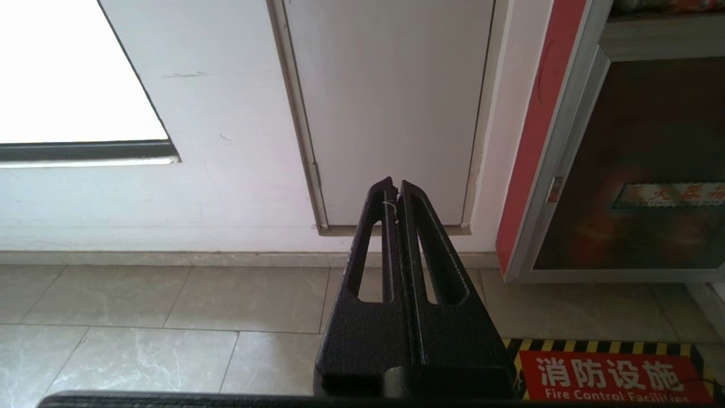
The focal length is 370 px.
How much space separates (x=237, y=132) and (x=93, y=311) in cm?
98.9

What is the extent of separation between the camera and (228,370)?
1253 millimetres

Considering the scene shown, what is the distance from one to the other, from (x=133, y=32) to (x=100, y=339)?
1102 mm

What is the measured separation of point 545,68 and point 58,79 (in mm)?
1396

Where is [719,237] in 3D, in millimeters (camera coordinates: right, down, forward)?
(1028, 97, 1049)

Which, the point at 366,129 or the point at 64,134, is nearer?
the point at 366,129

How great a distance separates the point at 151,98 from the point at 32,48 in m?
0.371

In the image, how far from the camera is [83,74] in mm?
1112

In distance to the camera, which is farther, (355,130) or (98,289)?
(98,289)

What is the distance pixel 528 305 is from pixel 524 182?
0.536 meters

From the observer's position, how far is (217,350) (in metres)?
1.306

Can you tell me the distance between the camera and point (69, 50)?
1.065 metres

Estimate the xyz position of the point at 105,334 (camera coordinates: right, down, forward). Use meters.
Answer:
(-0.961, 0.489, 1.374)

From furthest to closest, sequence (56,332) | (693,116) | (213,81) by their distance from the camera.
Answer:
(56,332) → (213,81) → (693,116)

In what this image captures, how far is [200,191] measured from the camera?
4.276 ft

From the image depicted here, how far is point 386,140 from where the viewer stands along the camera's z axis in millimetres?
1152

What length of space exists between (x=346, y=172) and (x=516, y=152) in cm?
53.8

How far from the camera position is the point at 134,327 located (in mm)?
1388

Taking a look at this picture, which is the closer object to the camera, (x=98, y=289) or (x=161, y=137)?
(x=161, y=137)

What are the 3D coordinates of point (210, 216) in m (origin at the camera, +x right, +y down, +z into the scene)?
(-0.565, 0.043, 1.387)

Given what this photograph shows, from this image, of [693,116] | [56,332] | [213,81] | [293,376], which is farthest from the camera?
[56,332]

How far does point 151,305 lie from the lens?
1.448 m

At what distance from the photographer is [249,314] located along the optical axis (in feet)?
4.564
